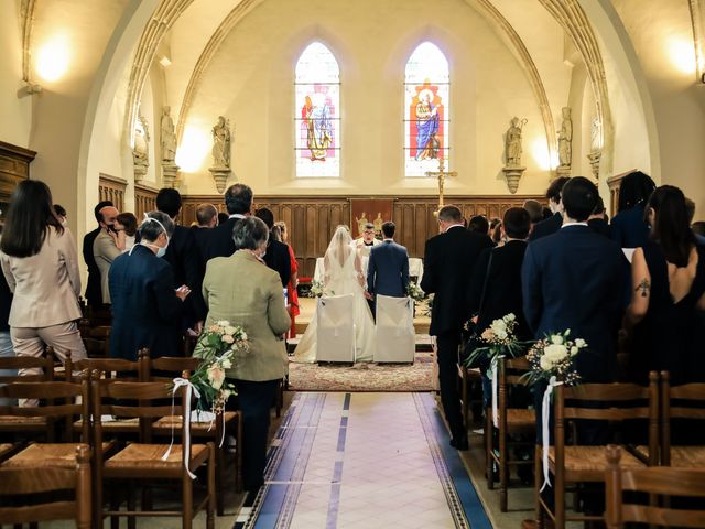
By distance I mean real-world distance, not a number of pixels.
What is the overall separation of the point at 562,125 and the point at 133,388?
17.7 m

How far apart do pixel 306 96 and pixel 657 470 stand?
64.5ft

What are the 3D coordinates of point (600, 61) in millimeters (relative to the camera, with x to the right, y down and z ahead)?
(5183, -4241, 16656)

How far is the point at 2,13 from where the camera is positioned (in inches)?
449

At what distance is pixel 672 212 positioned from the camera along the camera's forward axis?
13.6 ft

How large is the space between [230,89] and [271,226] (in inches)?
535

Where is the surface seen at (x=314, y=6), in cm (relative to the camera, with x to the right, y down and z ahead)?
(-98, -667, 2061)

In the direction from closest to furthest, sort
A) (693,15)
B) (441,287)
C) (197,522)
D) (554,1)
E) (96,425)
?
(96,425) → (197,522) → (441,287) → (693,15) → (554,1)

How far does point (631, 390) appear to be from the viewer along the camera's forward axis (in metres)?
3.71

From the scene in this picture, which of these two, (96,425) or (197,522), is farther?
(197,522)

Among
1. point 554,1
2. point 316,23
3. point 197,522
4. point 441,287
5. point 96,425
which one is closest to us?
point 96,425

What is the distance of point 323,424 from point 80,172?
23.2 feet

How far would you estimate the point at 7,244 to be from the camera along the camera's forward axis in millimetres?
5328

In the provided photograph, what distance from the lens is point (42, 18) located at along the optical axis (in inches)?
478

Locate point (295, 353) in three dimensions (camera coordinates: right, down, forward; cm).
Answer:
(-80, 125, 1129)

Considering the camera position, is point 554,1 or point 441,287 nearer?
point 441,287

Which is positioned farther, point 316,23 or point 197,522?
point 316,23

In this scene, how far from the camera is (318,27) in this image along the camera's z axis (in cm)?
2073

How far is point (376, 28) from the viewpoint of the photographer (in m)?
20.6

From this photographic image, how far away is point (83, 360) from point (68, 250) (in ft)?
4.06

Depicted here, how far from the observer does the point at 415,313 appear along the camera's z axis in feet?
53.8

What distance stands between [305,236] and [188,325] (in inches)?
580

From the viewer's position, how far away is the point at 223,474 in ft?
18.4
